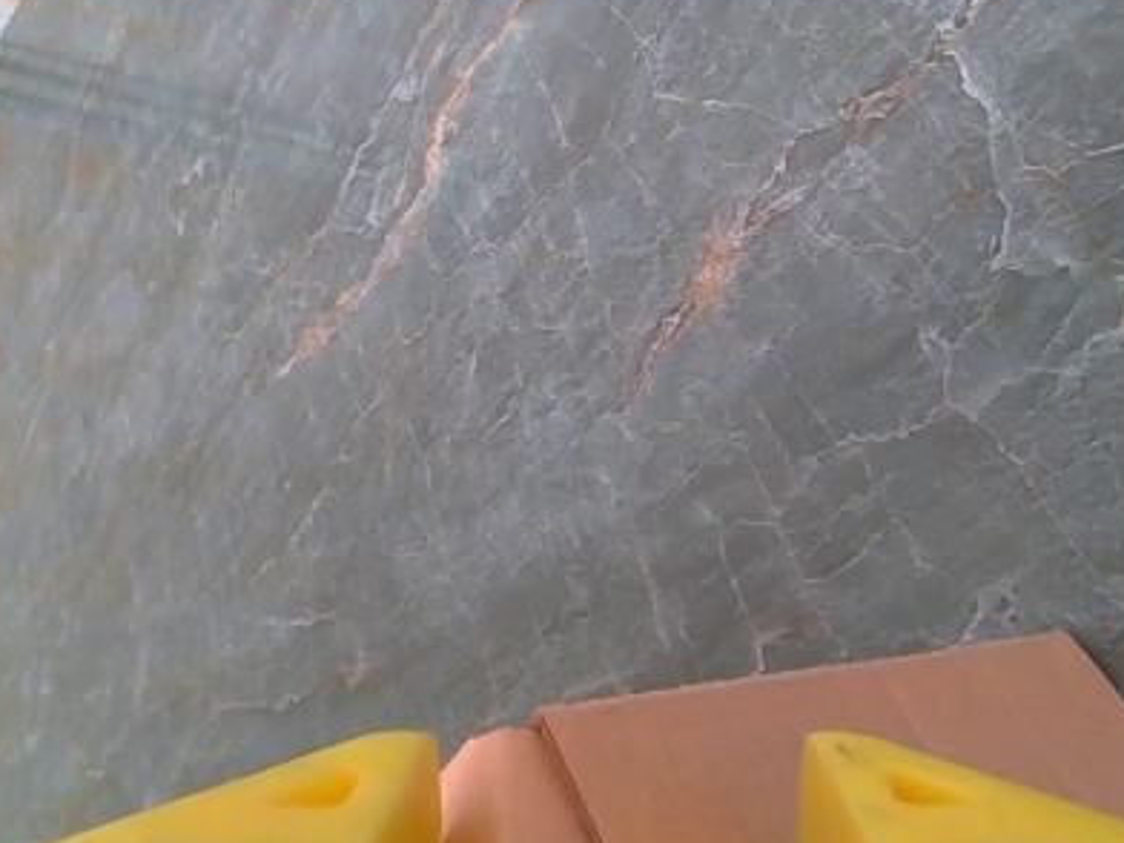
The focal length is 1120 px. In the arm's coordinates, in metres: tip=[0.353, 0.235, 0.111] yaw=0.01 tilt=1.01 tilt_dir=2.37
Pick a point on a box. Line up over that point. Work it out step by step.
Box: pixel (726, 804)
Going straight down, the gripper lands at: (720, 769)
Gap right in the image ~ -0.001 m
Gap up in the image ~ -0.003 m
Image right, in the arm's axes = (cos(yaw), sin(yaw)) = (cos(0.01), sin(0.01)) = (1.000, 0.010)
Image up, in the arm's axes = (-sin(yaw), cos(yaw)) = (-0.010, 1.000)
Move = gap right * image right + gap up * image up = -0.001 * (1.000, 0.010) + (-0.003) * (-0.010, 1.000) = (-0.001, -0.003) m
Target = tip + move = (0.353, 0.235) + (-0.001, -0.003) = (0.352, 0.232) m
Distance to move = sqrt((-0.001)**2 + (-0.003)**2) = 0.003 m
Lined up to begin with (within 0.02 m)? 0.003 < 0.02, so yes
